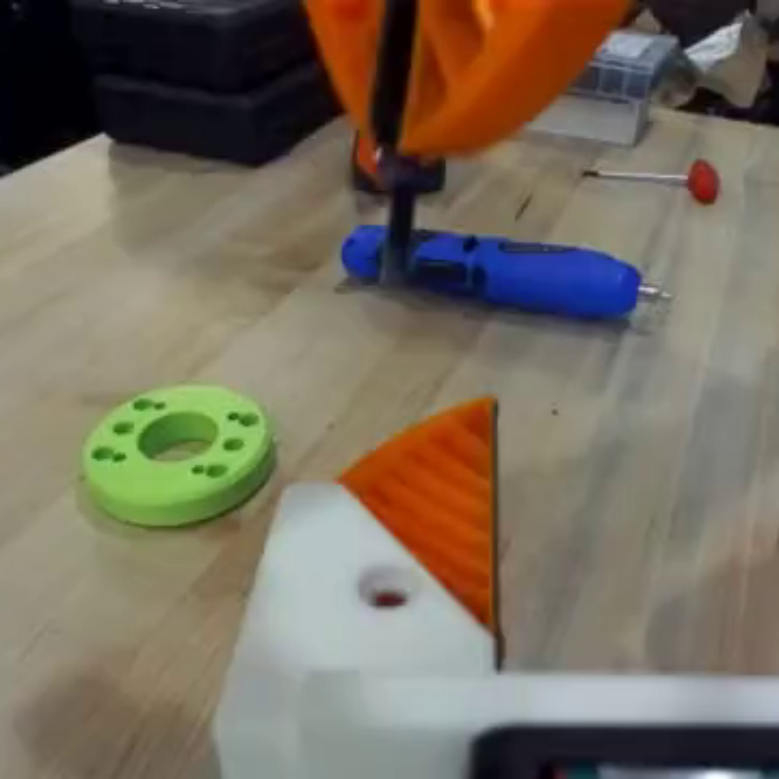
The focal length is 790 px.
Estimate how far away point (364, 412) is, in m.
0.45
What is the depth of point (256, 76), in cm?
69.1
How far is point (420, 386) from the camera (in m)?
0.47
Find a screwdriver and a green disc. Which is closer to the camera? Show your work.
Screwdriver: at (702, 180), depth ≈ 71.0 cm
Green disc: at (178, 455), depth ≈ 40.5 cm
Compare the depths: 40.5 < 71.0
Closer to the camera: green disc
